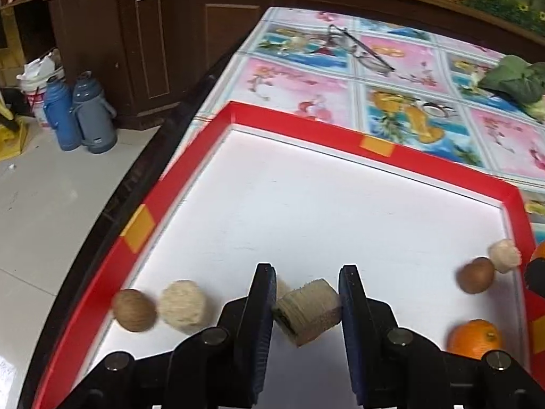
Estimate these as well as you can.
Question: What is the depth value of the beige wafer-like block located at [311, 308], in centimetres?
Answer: 11.1 centimetres

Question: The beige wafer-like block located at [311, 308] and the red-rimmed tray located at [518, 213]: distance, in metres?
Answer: 0.206 metres

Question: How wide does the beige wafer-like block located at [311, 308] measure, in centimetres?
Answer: 2.4 centimetres

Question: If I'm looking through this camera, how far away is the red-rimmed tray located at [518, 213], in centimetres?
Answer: 22.5 centimetres

